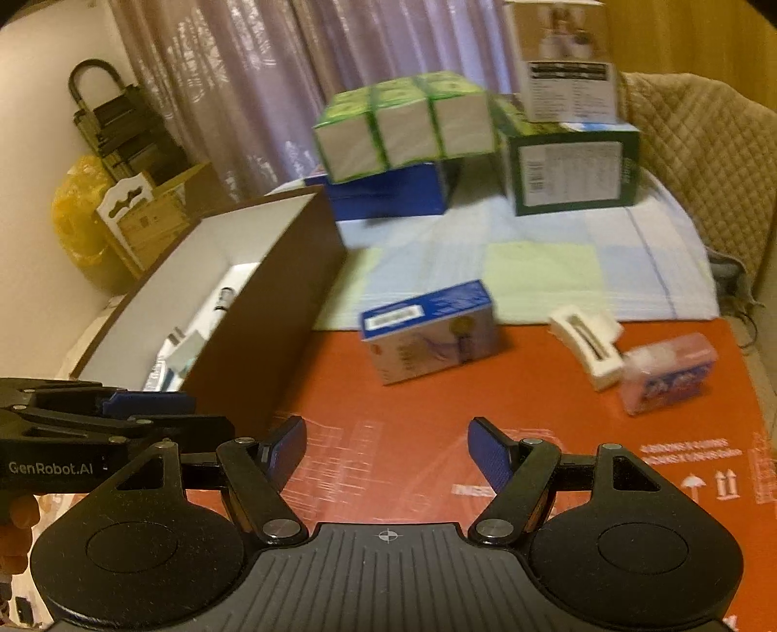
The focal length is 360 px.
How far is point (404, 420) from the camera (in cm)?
32.2
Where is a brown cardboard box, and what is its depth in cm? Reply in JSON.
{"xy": [272, 311], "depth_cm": 36.0}
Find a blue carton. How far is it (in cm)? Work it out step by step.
Position in the image: (431, 331)
Edge pixels: (370, 350), (494, 315)
Size in pixels = sqrt((494 - 370)^2 + (350 - 315)^2) = 129 px
True size ≈ 11.4 cm
Depth = focal length * true size / size in pixels = 360 * 11.4 / 129 = 31.8 cm
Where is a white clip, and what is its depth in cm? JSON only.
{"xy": [588, 340], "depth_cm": 30.4}
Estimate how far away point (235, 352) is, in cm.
30.7
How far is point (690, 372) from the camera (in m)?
0.215
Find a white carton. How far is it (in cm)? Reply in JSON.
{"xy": [563, 63], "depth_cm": 33.1}
